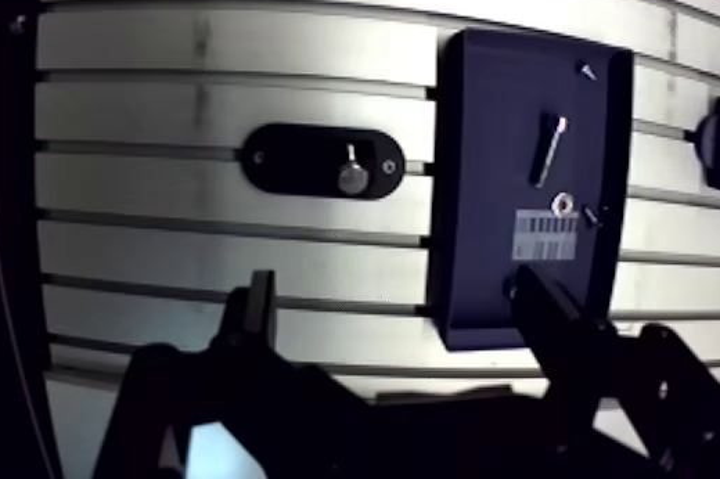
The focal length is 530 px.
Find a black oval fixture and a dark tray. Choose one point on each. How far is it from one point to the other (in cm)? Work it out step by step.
Black oval fixture: at (323, 161), depth ≈ 33.2 cm
Dark tray: at (483, 166), depth ≈ 33.5 cm
Gap across the image ≈ 10.6 cm
Depth gap = 33.5 - 33.2 = 0.3 cm
Distance = sqrt(gap across the image^2 + depth gap^2) = sqrt(10.6^2 + 0.3^2) = 10.6 cm
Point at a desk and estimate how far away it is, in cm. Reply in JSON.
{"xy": [164, 112], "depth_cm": 33.6}
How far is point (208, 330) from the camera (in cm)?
37.1
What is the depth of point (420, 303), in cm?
36.4
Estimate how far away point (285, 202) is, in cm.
34.9
